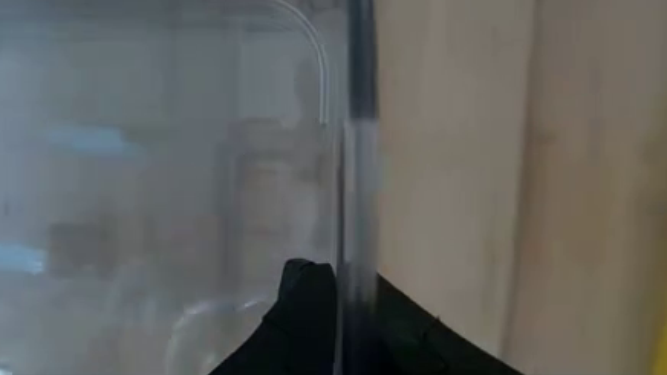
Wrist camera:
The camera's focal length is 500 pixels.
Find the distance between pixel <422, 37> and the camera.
9 inches
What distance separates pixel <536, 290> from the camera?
10 inches
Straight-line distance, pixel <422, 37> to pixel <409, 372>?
8 inches
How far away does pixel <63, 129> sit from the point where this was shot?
9 inches
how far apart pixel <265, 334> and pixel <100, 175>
8 inches
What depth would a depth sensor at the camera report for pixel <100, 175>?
10 inches
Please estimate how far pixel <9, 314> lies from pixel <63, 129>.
4 inches
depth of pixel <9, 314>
10 inches
